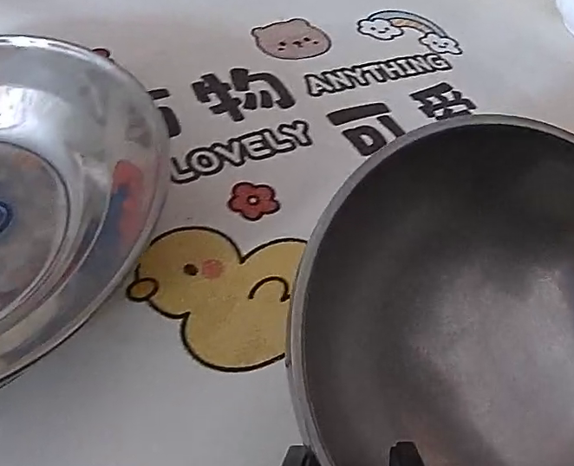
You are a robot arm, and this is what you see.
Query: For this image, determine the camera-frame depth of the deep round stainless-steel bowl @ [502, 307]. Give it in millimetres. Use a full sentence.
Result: The scene depth at the deep round stainless-steel bowl @ [502, 307] is 178mm.
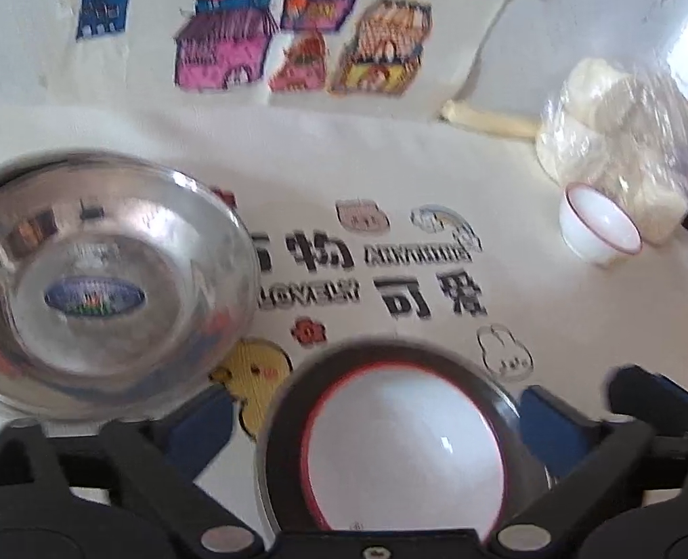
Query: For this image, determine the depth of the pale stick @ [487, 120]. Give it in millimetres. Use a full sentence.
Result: The scene depth at the pale stick @ [487, 120] is 498mm.
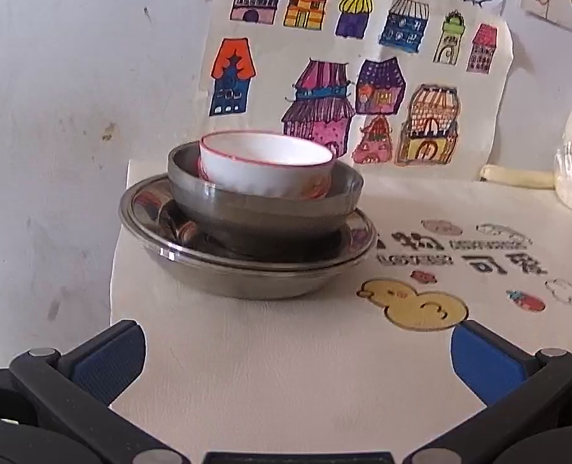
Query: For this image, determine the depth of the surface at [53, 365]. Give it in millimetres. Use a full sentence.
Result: The scene depth at the surface at [53, 365] is 94mm.
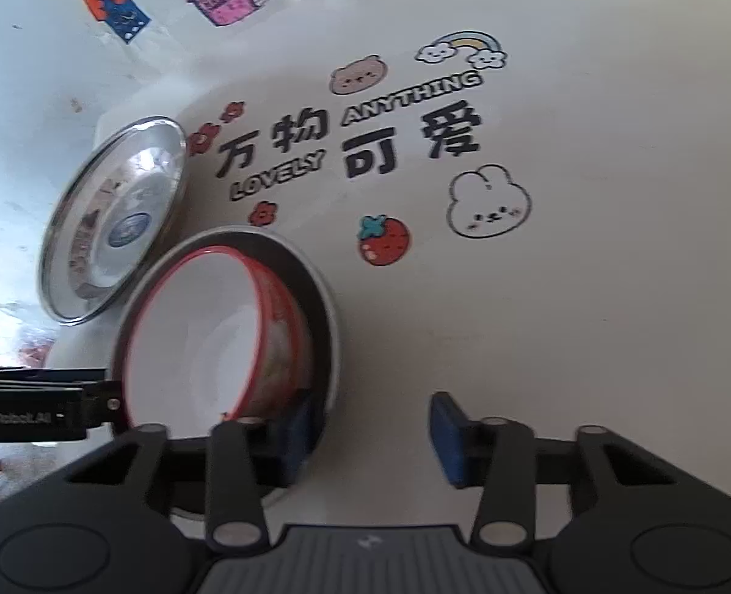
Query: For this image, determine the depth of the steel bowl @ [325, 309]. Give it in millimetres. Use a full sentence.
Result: The scene depth at the steel bowl @ [325, 309] is 159mm.
